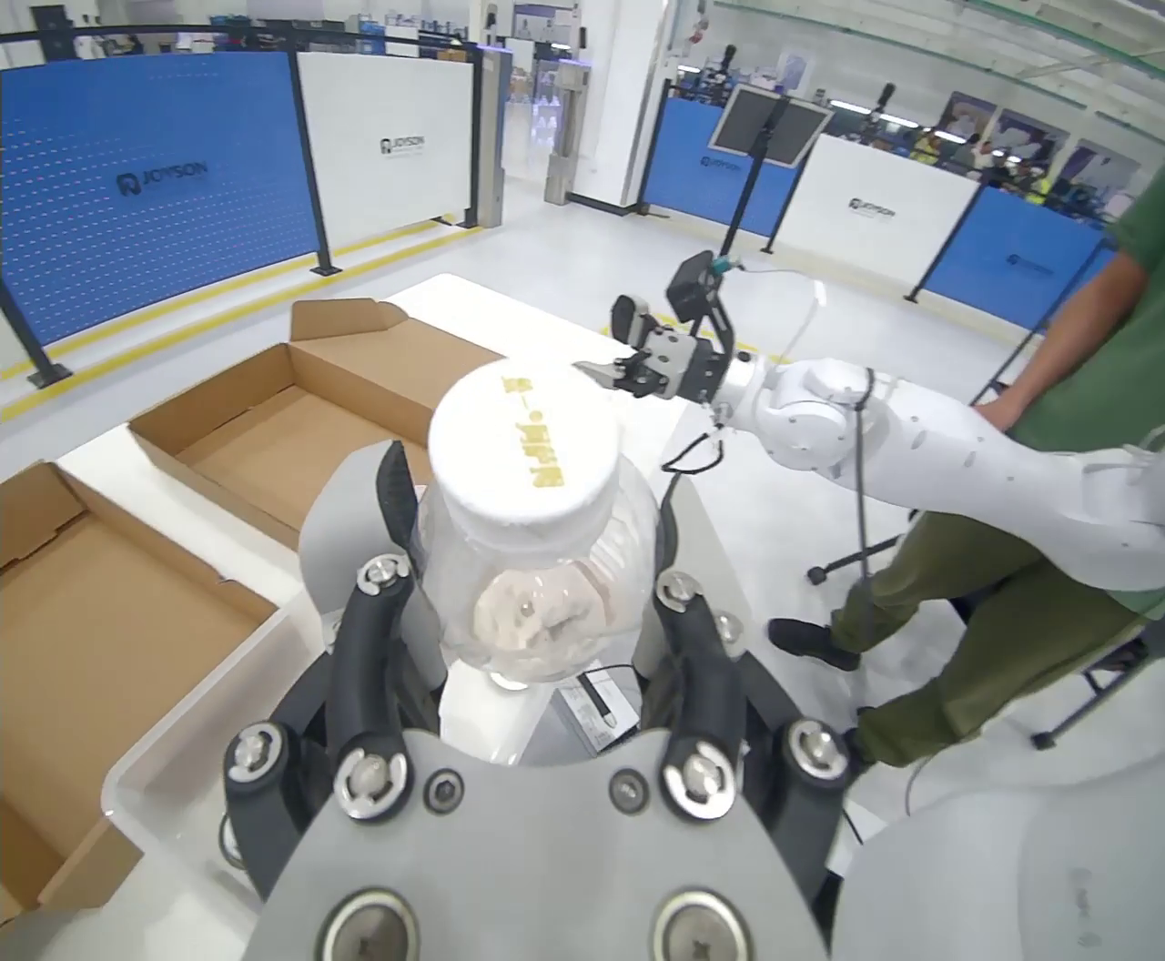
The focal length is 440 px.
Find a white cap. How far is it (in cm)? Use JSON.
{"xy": [523, 441], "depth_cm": 8.7}
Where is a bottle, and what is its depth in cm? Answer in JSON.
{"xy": [535, 521], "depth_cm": 8.0}
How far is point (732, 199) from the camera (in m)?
4.100
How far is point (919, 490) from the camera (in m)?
0.396
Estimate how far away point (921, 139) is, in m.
3.538
